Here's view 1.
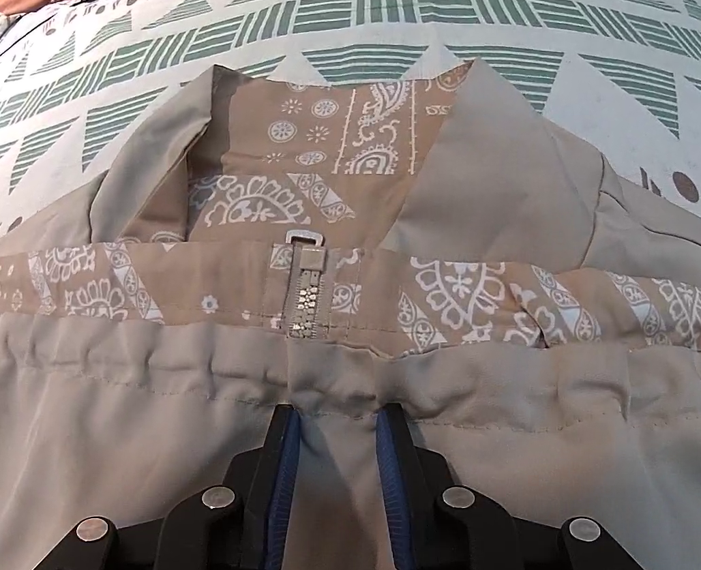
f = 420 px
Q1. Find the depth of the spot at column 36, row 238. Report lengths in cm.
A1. 15.3

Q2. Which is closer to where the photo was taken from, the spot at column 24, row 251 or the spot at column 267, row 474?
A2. spot at column 267, row 474

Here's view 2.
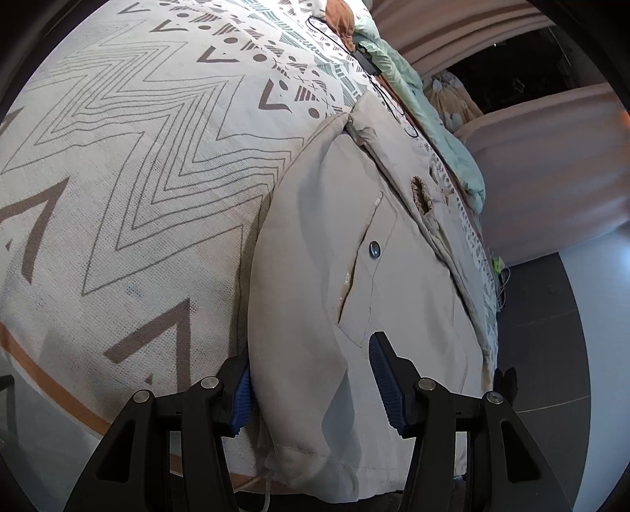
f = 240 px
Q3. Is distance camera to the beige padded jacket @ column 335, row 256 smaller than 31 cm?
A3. Yes.

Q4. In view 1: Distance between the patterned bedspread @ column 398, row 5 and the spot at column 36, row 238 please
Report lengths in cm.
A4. 23.9

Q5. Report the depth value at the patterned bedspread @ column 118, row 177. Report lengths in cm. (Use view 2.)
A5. 7.4

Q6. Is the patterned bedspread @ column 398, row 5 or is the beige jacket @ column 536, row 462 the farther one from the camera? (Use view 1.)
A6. patterned bedspread

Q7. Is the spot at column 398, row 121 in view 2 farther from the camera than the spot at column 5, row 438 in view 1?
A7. Yes.

